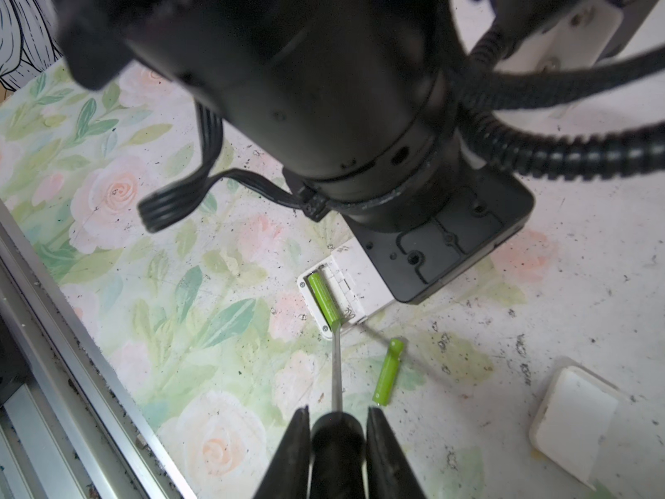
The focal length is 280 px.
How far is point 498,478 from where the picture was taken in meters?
0.164

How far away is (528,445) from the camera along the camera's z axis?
0.168 m

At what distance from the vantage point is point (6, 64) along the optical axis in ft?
1.407

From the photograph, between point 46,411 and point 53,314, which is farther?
point 53,314

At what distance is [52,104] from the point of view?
1.306ft

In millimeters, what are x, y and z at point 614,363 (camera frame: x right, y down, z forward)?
(188, 71, 178)

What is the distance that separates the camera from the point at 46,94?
41.0 cm

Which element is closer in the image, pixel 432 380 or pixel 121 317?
pixel 432 380

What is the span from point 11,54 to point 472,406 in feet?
2.318

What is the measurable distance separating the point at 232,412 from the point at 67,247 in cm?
24.8

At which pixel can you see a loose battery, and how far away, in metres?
[387,371], 0.191 metres

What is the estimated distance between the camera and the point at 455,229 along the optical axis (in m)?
0.118

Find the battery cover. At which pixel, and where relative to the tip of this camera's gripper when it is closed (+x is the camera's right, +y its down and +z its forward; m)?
(572,418), offset (0.151, 0.044, 0.076)

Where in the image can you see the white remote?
[352,277]

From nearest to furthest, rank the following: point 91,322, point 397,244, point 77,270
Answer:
point 397,244 → point 91,322 → point 77,270

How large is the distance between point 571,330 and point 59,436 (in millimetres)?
399

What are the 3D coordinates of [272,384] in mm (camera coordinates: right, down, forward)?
(-45, 96, 208)

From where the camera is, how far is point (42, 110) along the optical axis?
1.300ft

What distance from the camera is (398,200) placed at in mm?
94

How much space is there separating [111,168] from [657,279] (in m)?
0.515

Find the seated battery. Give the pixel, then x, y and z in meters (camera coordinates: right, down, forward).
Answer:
(323, 302), at (-0.006, 0.037, 0.204)

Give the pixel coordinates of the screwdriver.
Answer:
[336,366]
